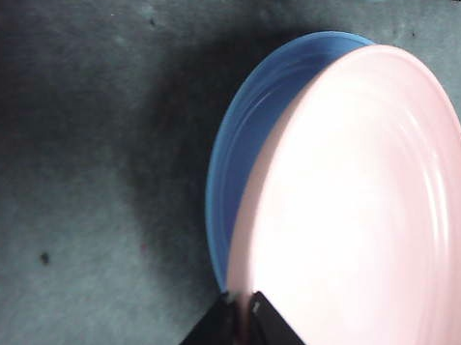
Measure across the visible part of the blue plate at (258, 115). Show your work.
Actual span ~ 12.5 cm
Edges: (207, 230), (326, 30)
Span in pixels = sqrt((326 - 207)**2 + (230 - 30)**2) = 233 px
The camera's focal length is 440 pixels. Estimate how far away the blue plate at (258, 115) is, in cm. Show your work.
Distance from the camera = focal length * actual span / span in pixels = 440 * 12.5 / 233 = 23.6 cm
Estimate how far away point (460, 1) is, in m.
0.376
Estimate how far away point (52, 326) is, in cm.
19.1
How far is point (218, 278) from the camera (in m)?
0.226
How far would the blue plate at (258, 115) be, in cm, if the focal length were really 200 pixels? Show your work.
Distance from the camera = focal length * actual span / span in pixels = 200 * 12.5 / 233 = 10.7 cm
